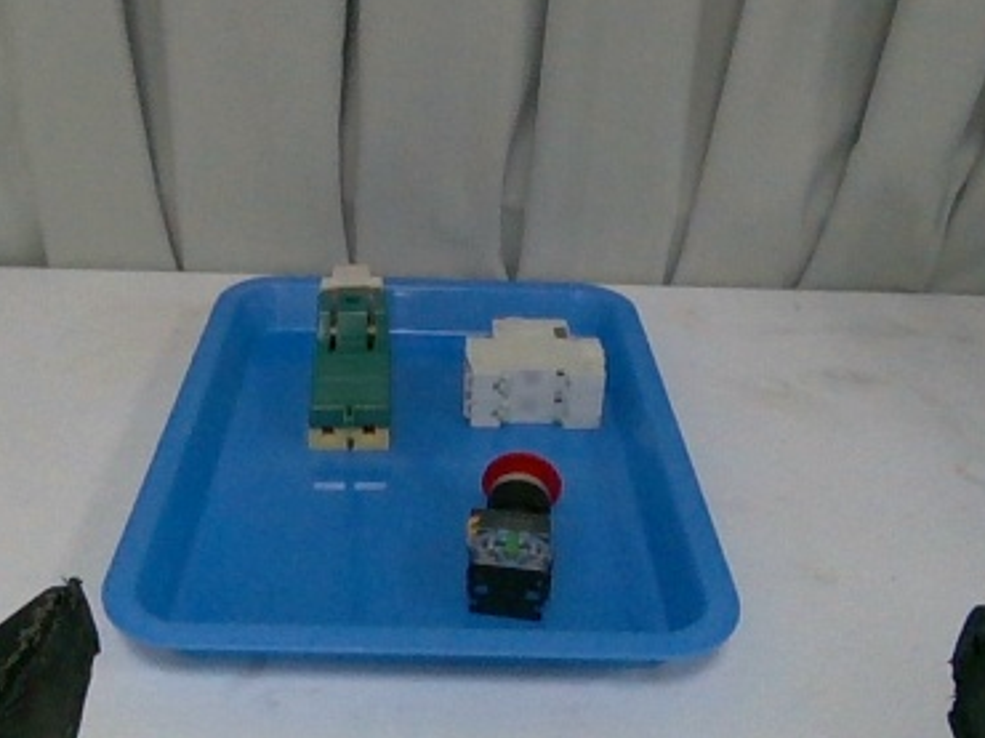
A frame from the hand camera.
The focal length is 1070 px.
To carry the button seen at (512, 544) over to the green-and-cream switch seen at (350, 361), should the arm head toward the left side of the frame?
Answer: yes
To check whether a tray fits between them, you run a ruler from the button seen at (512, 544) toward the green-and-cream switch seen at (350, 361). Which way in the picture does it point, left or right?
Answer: left
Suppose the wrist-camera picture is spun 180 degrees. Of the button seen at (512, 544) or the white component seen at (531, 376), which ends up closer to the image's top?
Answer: the button
